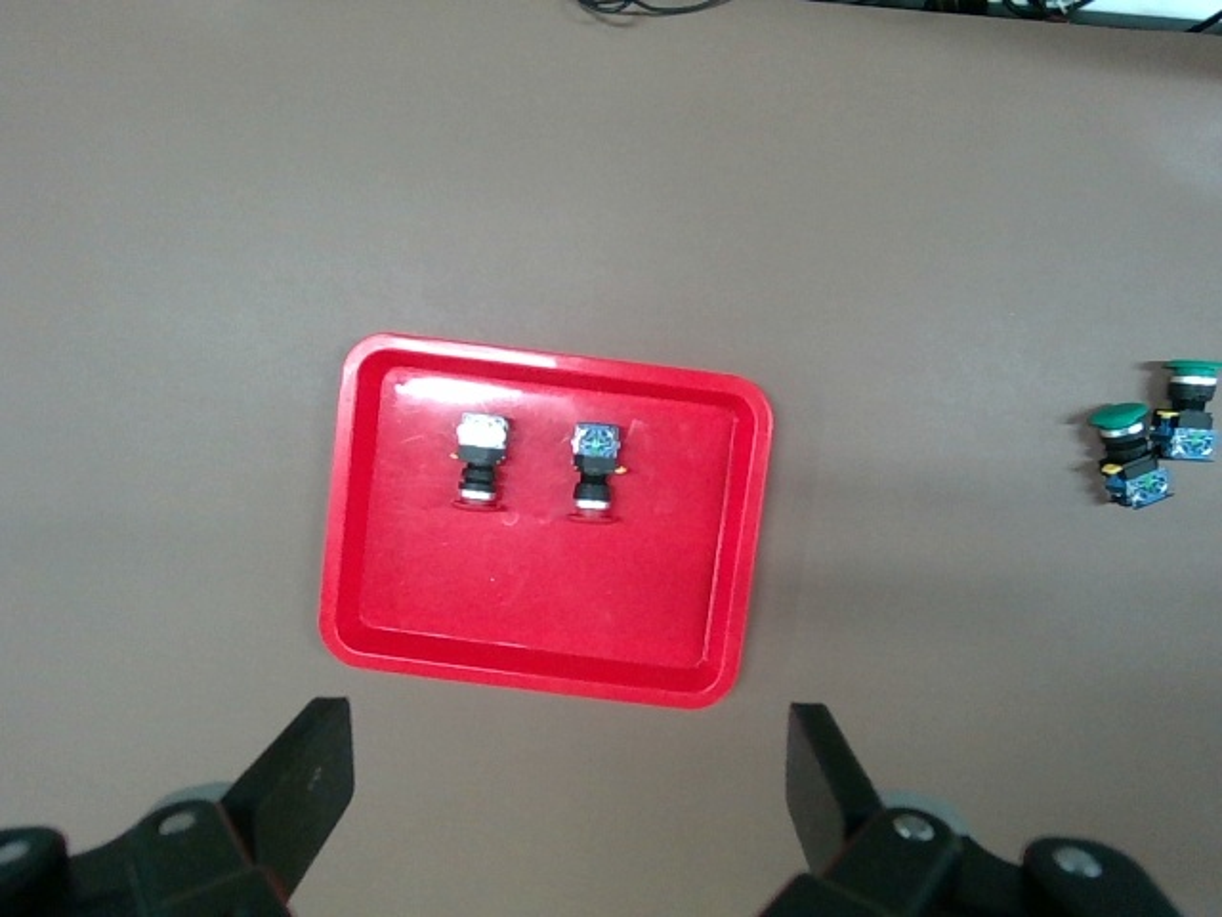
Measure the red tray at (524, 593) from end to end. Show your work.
Actual span ≈ 33.6 cm
Opposite edges: (331, 495), (756, 547)
Span in pixels = sqrt((756 - 331)^2 + (547 - 495)^2) = 428 px
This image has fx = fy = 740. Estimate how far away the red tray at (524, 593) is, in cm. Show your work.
Depth = focal length * actual span / span in pixels = 740 * 33.6 / 428 = 58.1 cm
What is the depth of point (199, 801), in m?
0.111
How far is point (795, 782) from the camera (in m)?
0.145
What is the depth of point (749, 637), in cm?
61.3
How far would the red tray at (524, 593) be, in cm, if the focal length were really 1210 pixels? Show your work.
Depth = focal length * actual span / span in pixels = 1210 * 33.6 / 428 = 95.0 cm
